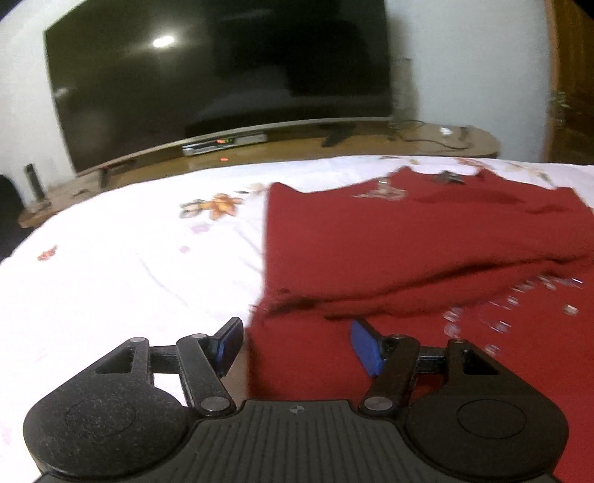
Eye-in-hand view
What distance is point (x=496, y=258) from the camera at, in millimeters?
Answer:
177 mm.
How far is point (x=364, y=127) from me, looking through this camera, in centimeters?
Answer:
82.5 cm.
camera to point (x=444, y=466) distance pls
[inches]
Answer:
1.4 in.
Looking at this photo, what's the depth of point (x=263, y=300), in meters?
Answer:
0.174 m.
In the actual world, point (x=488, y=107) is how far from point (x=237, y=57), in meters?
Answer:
1.049 m.
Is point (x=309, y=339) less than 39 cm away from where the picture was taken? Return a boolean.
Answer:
True
